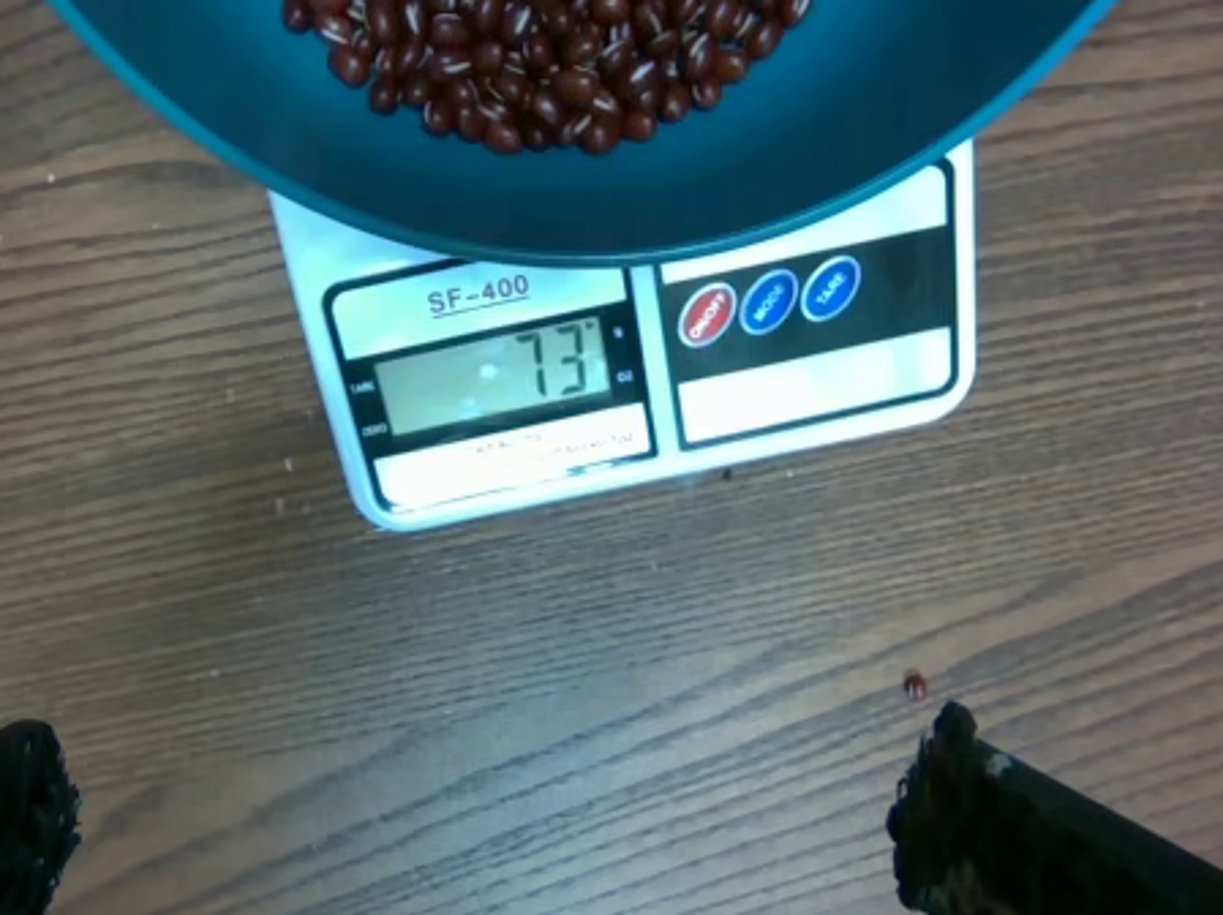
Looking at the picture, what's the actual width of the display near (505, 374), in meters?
Probably around 0.017m.

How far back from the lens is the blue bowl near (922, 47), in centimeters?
The depth is 14.0cm.

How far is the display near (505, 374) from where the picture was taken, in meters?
Estimated at 0.205m.

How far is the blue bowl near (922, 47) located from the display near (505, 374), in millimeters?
104mm or so.

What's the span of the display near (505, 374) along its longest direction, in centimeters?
About 5.2cm.

